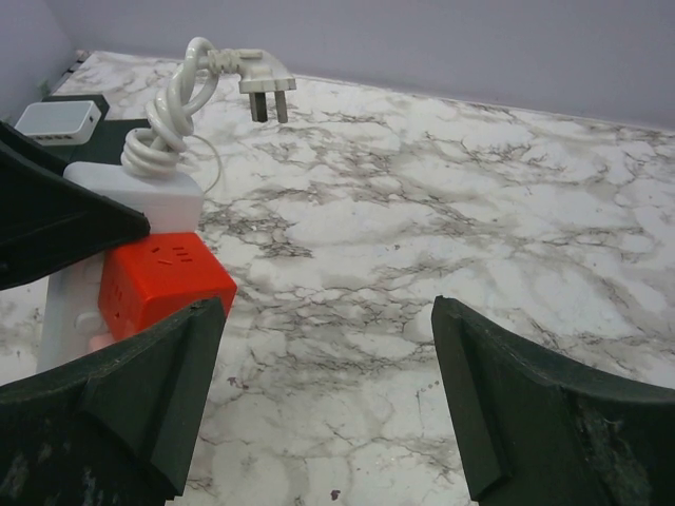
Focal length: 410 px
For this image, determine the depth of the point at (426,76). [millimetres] About 641 mm from the camera.
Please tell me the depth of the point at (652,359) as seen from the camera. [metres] About 0.423 m.
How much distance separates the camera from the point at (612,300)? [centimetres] Around 45.9 cm.
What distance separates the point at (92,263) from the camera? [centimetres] Looks like 24.7 cm.
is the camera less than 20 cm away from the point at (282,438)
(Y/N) N
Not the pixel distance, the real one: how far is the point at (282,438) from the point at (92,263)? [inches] About 10.0 in, straight-line.
